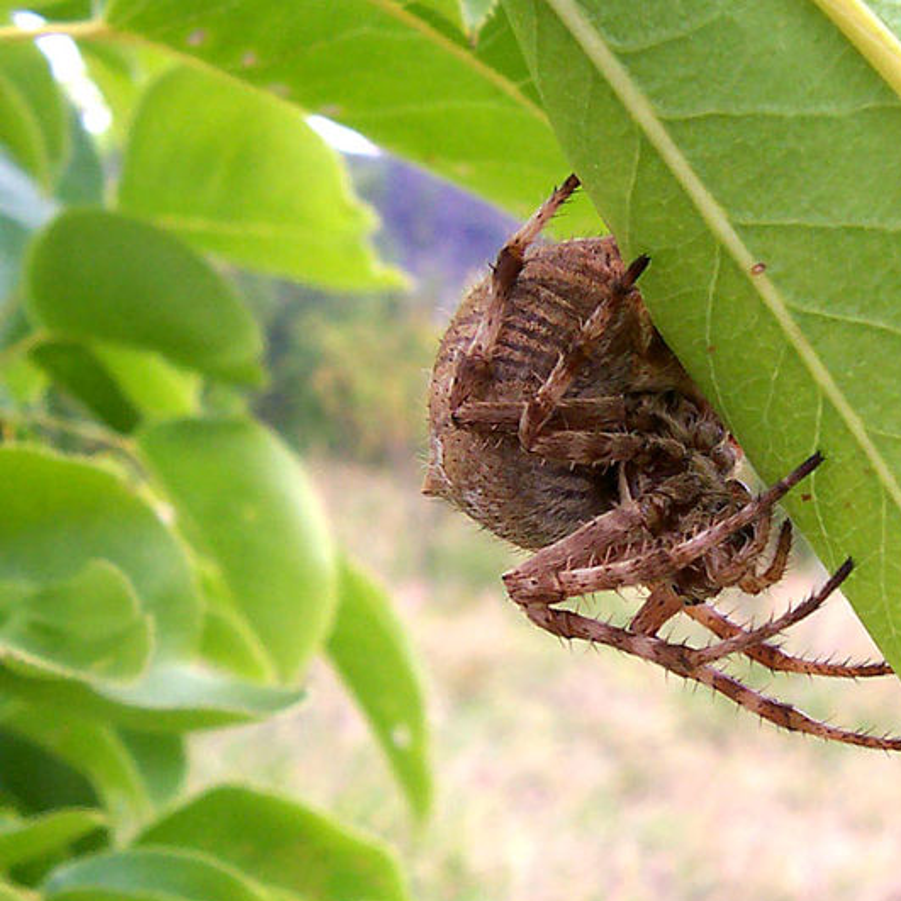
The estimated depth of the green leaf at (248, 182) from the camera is 189 millimetres.
